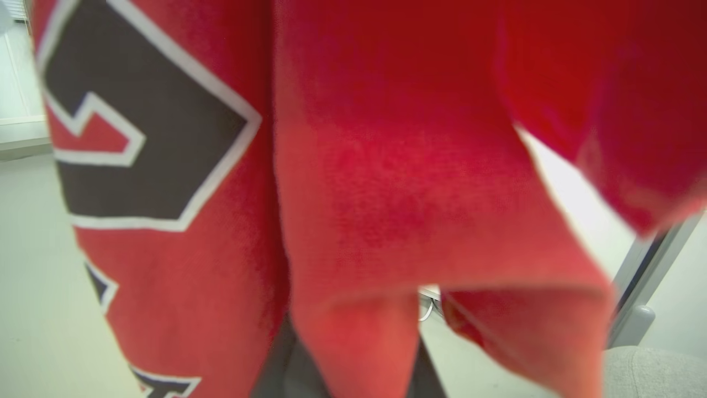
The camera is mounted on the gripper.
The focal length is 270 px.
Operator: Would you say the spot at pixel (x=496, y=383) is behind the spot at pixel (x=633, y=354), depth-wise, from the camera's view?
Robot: Yes.
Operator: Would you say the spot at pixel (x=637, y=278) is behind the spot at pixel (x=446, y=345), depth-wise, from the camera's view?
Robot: No.
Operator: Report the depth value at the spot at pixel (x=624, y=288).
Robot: Looks like 0.529m.
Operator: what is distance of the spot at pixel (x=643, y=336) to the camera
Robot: About 0.527m.
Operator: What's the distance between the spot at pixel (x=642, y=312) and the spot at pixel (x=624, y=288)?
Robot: ~0.057m
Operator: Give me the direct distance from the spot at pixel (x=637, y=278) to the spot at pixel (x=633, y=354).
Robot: 0.308m
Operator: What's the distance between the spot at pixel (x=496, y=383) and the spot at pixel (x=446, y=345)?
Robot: I get 0.133m.
